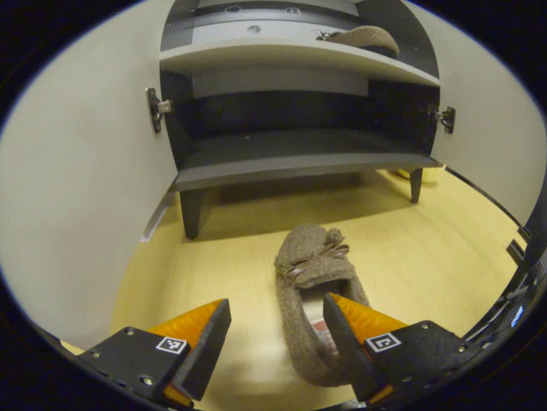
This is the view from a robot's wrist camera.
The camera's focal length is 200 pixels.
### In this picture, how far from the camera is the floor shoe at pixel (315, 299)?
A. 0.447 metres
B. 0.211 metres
B

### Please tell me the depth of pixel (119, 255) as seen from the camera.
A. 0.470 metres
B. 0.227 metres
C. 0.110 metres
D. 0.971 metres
C

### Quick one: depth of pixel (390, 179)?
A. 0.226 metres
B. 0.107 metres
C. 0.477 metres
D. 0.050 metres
C

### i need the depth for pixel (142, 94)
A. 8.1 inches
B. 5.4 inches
B

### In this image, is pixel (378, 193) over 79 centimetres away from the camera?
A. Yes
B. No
B

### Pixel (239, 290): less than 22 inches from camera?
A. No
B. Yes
B

